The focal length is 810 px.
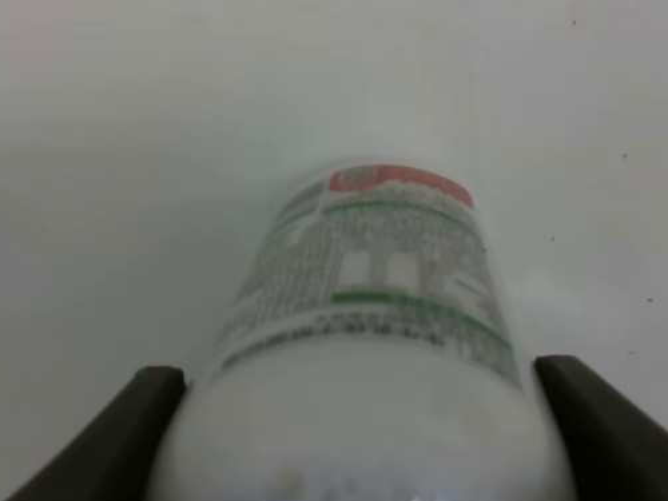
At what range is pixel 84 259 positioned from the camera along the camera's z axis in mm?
199

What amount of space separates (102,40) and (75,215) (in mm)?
42

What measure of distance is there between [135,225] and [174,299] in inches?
0.81

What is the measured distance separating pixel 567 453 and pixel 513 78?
102 millimetres

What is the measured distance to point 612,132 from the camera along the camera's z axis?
0.175 m

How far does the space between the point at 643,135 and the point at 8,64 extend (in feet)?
0.464

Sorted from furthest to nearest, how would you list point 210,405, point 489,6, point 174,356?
point 174,356 → point 489,6 → point 210,405

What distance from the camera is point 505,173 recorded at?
7.10 inches

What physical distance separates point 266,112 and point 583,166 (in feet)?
0.232

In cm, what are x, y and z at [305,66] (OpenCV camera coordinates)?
(-0.6, -4.1, 17.8)

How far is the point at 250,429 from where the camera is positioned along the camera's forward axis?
8.2cm

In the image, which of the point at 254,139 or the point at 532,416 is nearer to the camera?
the point at 532,416

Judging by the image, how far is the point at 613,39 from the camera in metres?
0.169

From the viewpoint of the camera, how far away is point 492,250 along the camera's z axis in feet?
0.611

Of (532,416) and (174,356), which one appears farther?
(174,356)

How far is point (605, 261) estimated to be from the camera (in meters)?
0.184

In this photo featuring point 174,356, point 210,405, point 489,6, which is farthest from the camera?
point 174,356

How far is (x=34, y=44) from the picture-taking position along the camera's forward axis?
184 mm

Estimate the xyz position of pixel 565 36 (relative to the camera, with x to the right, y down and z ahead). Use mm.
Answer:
(48, -45, 170)

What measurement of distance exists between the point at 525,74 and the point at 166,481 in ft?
0.398

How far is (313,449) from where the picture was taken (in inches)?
3.04

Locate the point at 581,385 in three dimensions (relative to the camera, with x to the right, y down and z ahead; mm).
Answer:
(30, 16, 98)
